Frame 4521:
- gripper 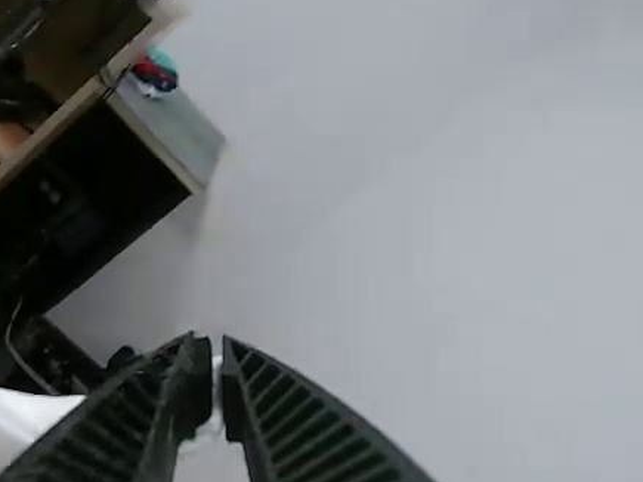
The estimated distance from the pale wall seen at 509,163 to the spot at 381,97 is 244mm.
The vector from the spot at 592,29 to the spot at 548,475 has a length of 658mm.
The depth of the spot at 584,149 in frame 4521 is 1001mm.
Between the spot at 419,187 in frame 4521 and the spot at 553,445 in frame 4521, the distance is 422mm.
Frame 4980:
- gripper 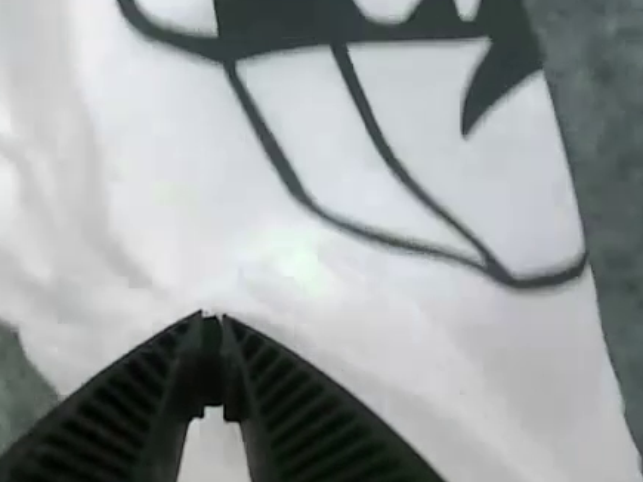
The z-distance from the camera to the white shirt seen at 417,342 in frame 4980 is 148mm.
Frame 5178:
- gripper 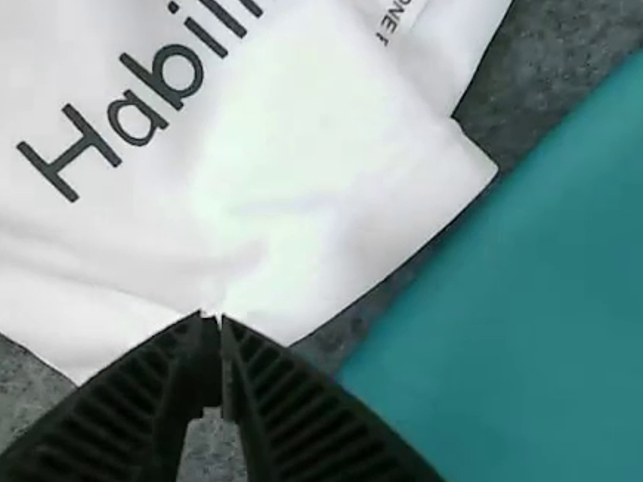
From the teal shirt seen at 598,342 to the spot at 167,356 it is 115mm.
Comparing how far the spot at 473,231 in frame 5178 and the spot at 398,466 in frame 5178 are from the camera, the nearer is the spot at 398,466 in frame 5178.
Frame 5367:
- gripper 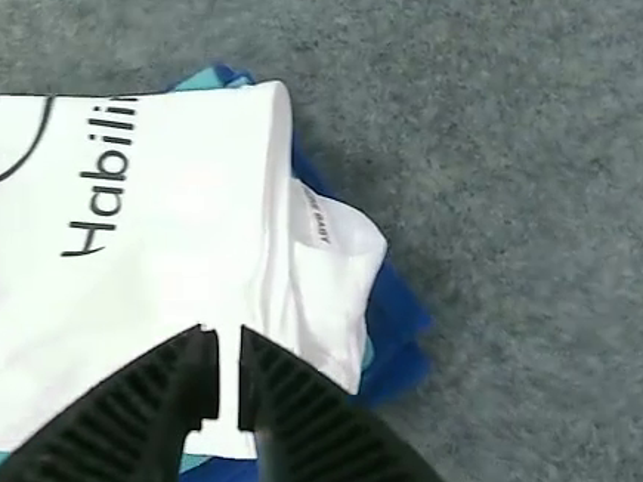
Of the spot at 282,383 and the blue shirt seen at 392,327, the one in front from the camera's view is the spot at 282,383.
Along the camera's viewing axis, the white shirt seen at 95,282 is 235mm out.
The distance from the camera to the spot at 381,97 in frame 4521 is 1145mm.
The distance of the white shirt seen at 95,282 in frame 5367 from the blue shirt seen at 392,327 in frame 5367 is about 128mm.
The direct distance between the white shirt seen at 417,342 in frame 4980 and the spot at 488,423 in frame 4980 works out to 26mm.
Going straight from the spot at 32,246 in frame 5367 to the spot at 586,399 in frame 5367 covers 254mm.
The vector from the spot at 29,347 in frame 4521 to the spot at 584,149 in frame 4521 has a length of 1018mm.
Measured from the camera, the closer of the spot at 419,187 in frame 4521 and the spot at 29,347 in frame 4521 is the spot at 419,187 in frame 4521.
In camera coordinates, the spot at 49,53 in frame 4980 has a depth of 121mm.
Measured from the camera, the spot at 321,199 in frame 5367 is 266mm away.
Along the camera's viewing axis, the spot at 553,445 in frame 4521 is 858mm out.
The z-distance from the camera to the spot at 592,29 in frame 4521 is 1066mm.
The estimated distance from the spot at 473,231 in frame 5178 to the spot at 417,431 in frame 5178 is 57mm.
